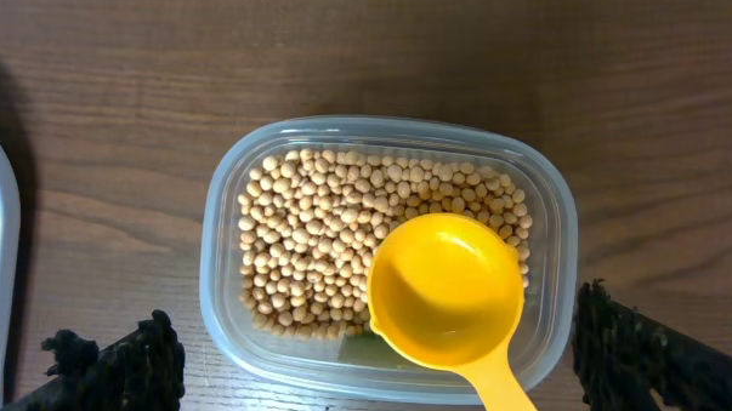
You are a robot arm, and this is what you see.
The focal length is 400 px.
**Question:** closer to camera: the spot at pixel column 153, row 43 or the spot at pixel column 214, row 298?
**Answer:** the spot at pixel column 214, row 298

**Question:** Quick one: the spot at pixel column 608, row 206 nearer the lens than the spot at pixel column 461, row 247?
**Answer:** no

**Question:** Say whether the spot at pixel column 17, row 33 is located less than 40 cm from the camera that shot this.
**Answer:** yes

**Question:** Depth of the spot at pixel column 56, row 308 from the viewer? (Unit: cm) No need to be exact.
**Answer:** 25 cm

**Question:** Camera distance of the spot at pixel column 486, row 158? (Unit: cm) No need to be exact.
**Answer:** 18 cm

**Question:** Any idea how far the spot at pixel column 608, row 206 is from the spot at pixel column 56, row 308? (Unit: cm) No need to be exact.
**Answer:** 35 cm

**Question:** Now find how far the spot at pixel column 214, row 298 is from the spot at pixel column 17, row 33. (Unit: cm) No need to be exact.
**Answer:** 23 cm

